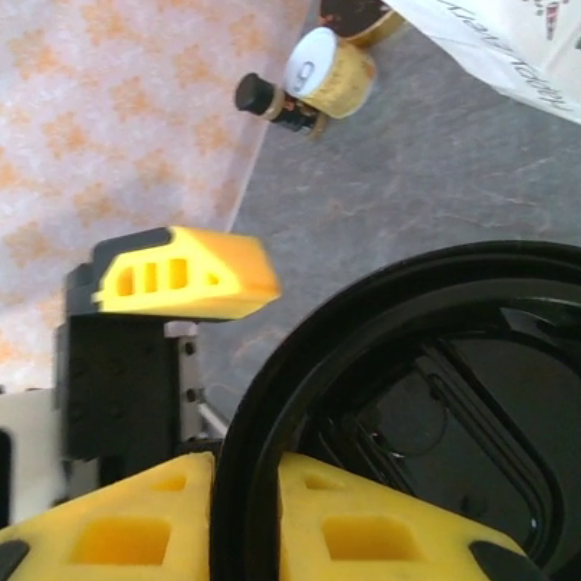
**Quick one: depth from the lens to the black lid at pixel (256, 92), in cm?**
58.1 cm

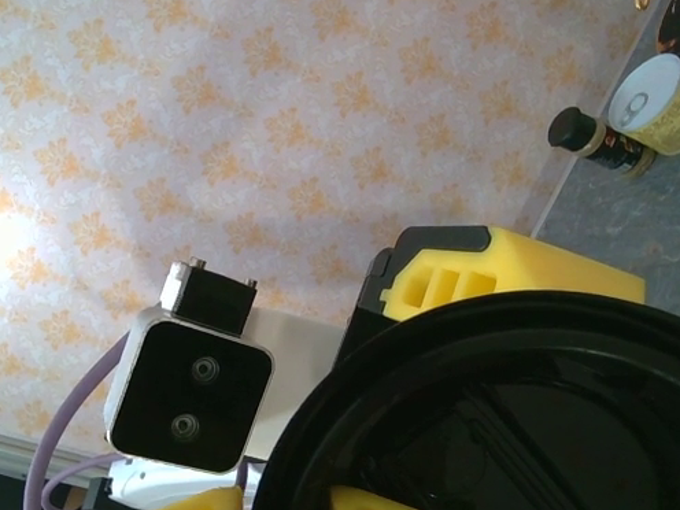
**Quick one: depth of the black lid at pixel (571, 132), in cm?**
53.3 cm

